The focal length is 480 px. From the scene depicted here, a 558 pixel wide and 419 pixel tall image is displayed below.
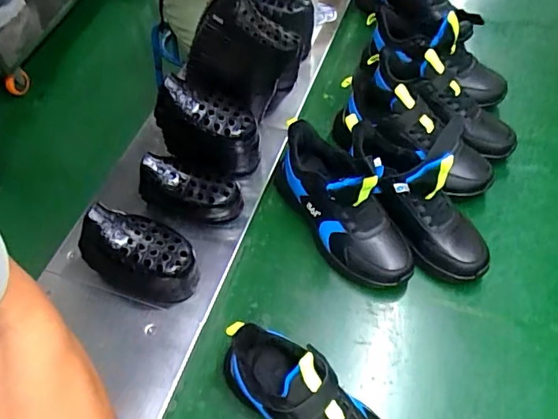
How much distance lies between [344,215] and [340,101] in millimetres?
324

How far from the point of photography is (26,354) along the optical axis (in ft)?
1.060

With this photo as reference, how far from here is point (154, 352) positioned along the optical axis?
591mm

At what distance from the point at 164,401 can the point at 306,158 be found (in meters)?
0.377

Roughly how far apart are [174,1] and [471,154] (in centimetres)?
96.3

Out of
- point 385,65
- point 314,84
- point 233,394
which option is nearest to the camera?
point 233,394

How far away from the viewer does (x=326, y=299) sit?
0.662 meters

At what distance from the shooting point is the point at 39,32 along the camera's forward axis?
8.222 feet

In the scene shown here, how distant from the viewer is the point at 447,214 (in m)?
0.651

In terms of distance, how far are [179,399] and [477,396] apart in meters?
0.358

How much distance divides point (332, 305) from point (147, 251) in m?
0.256

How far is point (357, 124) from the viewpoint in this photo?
68.8 cm

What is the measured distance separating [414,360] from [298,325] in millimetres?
153

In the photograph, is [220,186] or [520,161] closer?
[220,186]

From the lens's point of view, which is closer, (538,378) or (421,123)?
(538,378)

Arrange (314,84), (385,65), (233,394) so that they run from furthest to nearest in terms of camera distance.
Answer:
(314,84), (385,65), (233,394)

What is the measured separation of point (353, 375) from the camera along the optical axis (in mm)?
604

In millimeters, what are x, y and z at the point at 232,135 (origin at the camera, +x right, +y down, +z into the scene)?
(-65, -103, 665)

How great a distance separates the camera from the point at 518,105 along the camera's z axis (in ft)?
2.705

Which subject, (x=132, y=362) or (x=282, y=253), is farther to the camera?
(x=282, y=253)

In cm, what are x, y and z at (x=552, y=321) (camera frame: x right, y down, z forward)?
(35.3, 14.5, 62.4)

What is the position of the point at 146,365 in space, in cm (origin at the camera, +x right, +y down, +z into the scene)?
(-15.8, 18.7, 57.6)

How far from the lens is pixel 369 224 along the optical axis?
2.108ft
